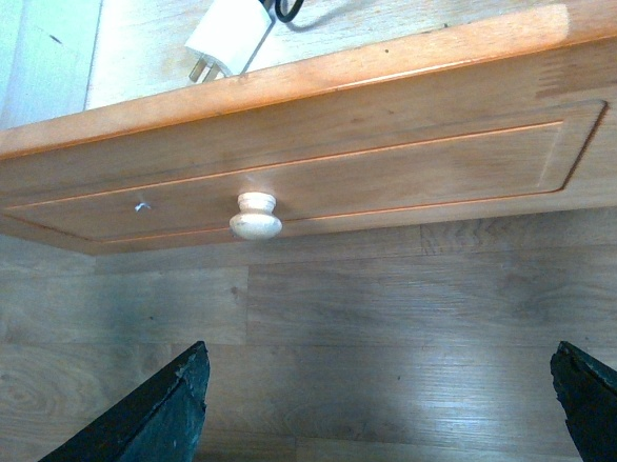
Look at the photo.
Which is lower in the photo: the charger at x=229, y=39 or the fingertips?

The fingertips.

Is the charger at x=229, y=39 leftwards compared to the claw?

Yep.

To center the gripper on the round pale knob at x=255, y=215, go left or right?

left

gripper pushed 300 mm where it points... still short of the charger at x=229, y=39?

Nope.

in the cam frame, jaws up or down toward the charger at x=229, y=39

up

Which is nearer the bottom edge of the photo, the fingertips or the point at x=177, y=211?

The fingertips.

